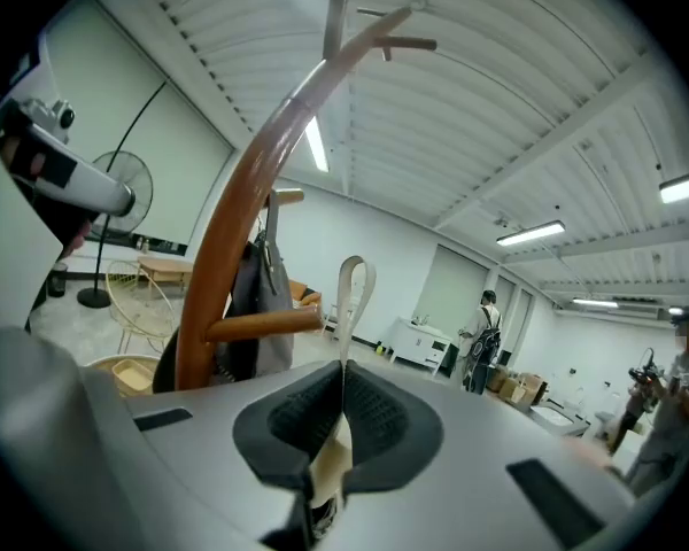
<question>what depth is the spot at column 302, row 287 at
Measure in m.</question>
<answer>4.571m.</answer>
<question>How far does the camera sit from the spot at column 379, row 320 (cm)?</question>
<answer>480.7cm.</answer>
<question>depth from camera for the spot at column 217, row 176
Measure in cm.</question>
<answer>339.1cm.</answer>
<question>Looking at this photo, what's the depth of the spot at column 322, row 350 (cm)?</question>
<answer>345.9cm.</answer>
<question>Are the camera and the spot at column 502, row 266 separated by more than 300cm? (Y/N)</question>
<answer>Y.</answer>
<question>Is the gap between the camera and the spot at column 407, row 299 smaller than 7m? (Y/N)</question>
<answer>Y.</answer>
